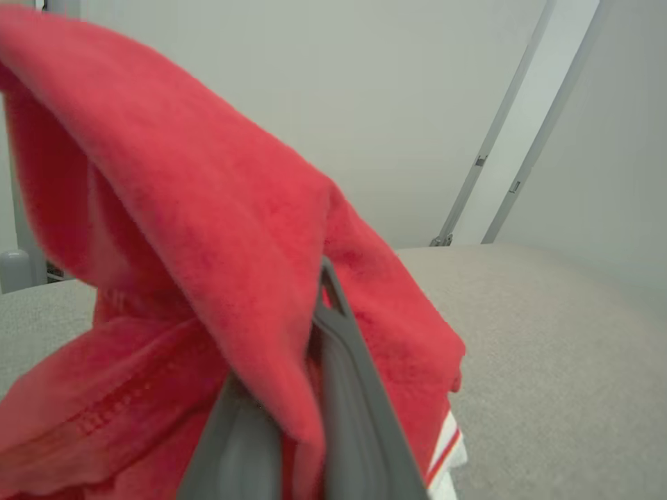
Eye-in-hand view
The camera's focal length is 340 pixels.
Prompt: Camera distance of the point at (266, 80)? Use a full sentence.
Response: Relative to the camera, the point at (266, 80) sits at a depth of 55.3 cm.

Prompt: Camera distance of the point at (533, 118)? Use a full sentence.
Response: Relative to the camera, the point at (533, 118) sits at a depth of 92.4 cm.

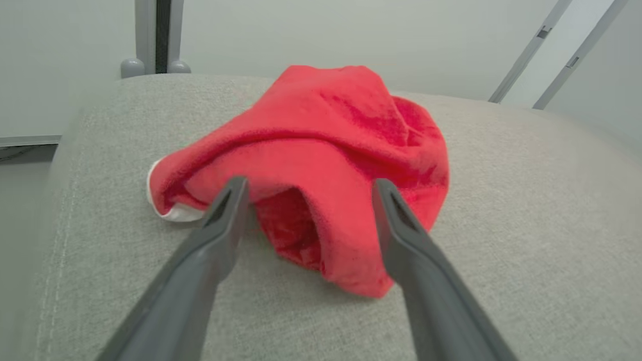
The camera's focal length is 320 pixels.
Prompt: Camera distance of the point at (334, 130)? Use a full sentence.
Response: Relative to the camera, the point at (334, 130) sits at a depth of 14.4 cm.

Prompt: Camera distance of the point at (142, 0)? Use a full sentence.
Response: Relative to the camera, the point at (142, 0) sits at a depth of 48.6 cm.

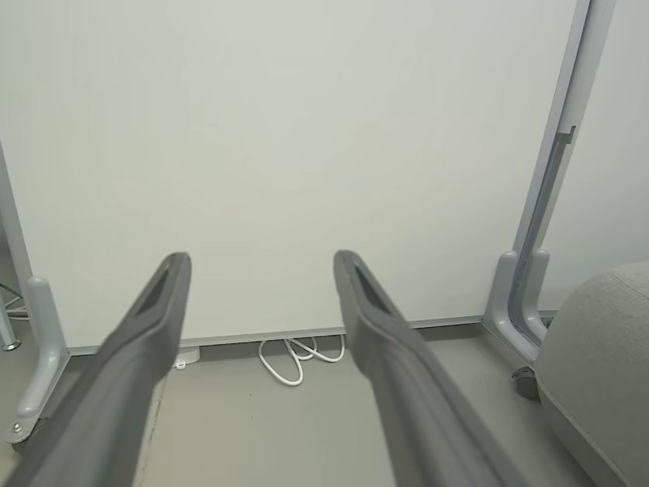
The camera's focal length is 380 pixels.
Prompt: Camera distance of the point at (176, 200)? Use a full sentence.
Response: Relative to the camera, the point at (176, 200) sits at a depth of 64.5 cm.

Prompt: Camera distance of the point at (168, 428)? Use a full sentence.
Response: Relative to the camera, the point at (168, 428) sits at a depth of 66.6 cm.

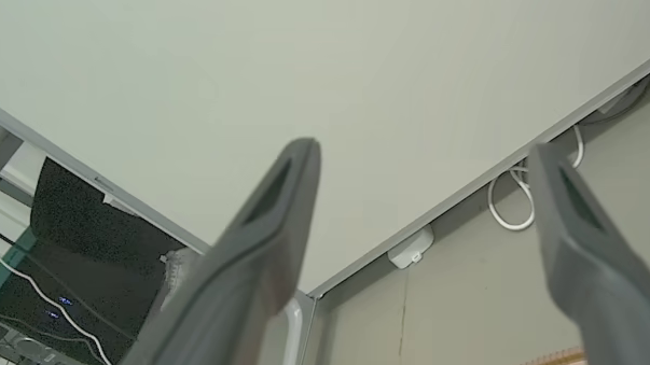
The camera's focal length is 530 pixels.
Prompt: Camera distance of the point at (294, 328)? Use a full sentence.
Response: Relative to the camera, the point at (294, 328) sits at a depth of 104.5 cm.

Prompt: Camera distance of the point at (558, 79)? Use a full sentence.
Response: Relative to the camera, the point at (558, 79) sits at a depth of 71.9 cm.

